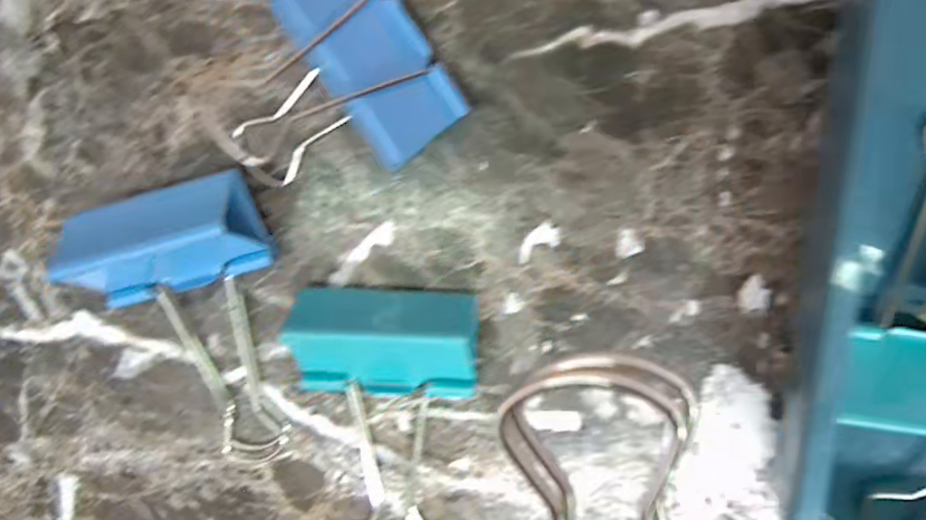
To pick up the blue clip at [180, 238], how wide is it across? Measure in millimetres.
25
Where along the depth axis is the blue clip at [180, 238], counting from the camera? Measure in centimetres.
19.0
